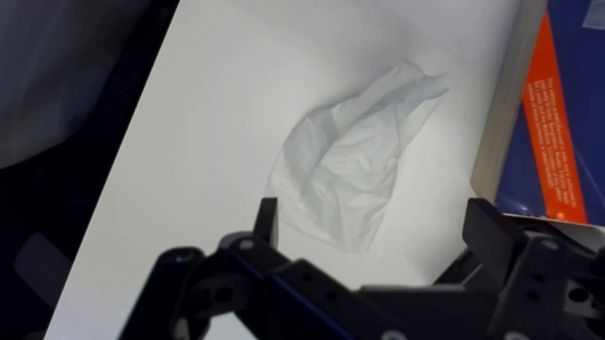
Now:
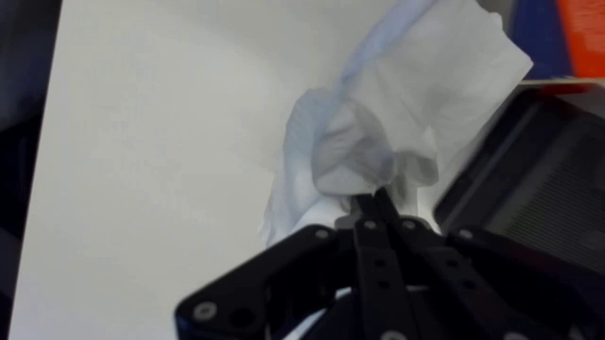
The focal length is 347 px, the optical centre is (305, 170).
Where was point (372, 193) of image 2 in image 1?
moved
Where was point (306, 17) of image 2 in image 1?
[346, 125]
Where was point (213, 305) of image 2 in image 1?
on the gripper
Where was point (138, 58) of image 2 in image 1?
[202, 132]
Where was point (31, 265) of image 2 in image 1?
[77, 278]
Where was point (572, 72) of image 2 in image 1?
[546, 213]
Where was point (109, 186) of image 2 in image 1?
[159, 225]
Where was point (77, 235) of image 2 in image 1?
[122, 260]
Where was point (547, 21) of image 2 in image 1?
[529, 176]
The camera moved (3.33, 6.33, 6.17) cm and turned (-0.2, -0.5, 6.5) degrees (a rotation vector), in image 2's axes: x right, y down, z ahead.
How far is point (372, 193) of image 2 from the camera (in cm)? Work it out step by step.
Same point in image 1: it moved, so can't triangulate
Depth ≈ 15.7 cm
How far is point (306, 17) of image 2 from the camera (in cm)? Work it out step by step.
Same point in image 1: (346, 125)
Lens distortion: small
With the camera's turn undone = (346, 125) rotated by (0.2, 0.5, -6.5) degrees = (344, 119)
Shift in y = 119 − 17 = 102 px
Pixels from centre = 119 − 170 = -51 px
Depth = (focal length × move down − pixels from centre × move ahead) / shift = (347 × 6.33 − (-51) × 6.17) / 102 = (2196.51 − (-314.67)) / 102 = 2511.18 / 102 = 24.6 cm
